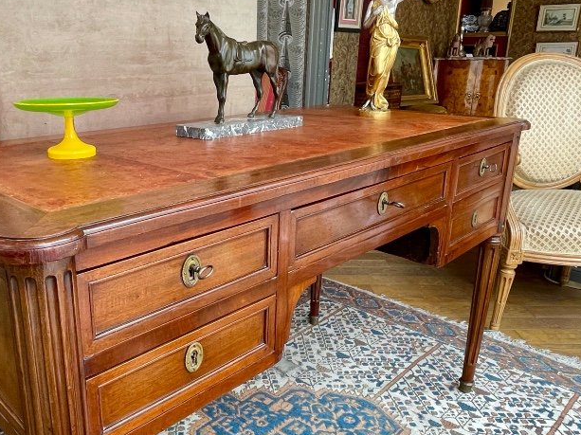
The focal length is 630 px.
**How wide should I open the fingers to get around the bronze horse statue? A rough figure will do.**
My estimate is 26 cm.

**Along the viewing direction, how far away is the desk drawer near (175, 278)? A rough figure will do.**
About 96 cm from the camera.

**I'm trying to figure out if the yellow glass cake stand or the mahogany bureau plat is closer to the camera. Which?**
The mahogany bureau plat is the nearer one.

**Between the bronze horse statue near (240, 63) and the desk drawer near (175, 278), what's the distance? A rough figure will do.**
Estimated: 68 cm.

